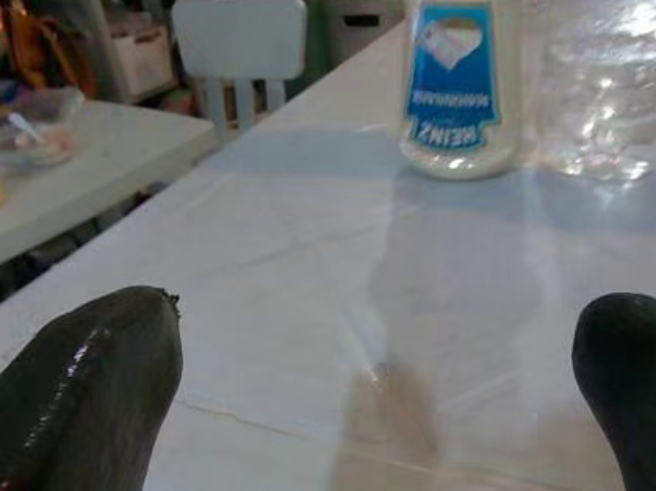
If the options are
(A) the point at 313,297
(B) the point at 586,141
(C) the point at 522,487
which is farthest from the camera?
(B) the point at 586,141

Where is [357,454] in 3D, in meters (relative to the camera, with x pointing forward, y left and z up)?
(0.167, -0.008, -0.056)

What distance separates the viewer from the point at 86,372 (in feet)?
0.231

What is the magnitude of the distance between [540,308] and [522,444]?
6.5 cm

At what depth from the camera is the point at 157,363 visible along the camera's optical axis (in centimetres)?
9.4

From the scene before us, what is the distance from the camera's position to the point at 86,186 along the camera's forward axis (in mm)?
1032

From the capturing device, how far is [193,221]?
0.307 meters

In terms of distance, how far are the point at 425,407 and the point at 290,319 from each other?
0.064 metres

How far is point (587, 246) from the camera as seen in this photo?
0.252 m

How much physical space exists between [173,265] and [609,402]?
209 millimetres

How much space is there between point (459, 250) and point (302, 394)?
100 mm

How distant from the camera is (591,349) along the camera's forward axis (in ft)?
0.314

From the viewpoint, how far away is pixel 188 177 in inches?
14.08

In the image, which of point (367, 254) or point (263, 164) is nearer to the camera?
point (367, 254)

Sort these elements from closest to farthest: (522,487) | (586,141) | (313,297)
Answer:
(522,487), (313,297), (586,141)

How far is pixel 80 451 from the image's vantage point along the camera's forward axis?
0.217ft

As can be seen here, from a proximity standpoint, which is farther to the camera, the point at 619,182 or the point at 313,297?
the point at 619,182

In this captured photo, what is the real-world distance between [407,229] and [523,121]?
9.3 centimetres

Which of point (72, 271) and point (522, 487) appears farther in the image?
point (72, 271)

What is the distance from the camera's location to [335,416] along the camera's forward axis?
181mm

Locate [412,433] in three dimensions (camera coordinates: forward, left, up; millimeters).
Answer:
(172, -23, -52)

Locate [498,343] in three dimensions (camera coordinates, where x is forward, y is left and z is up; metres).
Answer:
(0.203, -0.055, -0.032)

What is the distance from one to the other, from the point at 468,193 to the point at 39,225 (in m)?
0.820
